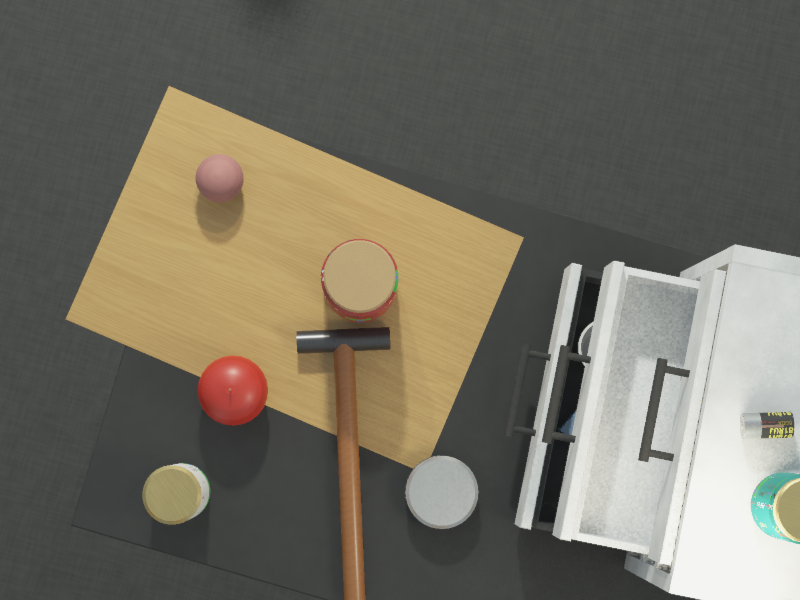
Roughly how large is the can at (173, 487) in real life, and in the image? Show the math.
Physical size ≈ 6.4 cm
Edge pixels: (163, 467), (189, 518)
Apparent size = sqrt((189 - 163)^2 + (518 - 467)^2) = 57 px
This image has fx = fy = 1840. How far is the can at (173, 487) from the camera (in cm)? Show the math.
Distance = focal length * physical size / apparent size = 1840 * 6.4 / 57 = 206.6 cm
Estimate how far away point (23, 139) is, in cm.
290.7
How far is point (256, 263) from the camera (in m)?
2.20
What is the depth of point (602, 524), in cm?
205.8
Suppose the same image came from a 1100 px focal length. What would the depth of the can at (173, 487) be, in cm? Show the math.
Distance = focal length * physical size / apparent size = 1100 * 6.4 / 57 = 123.5 cm
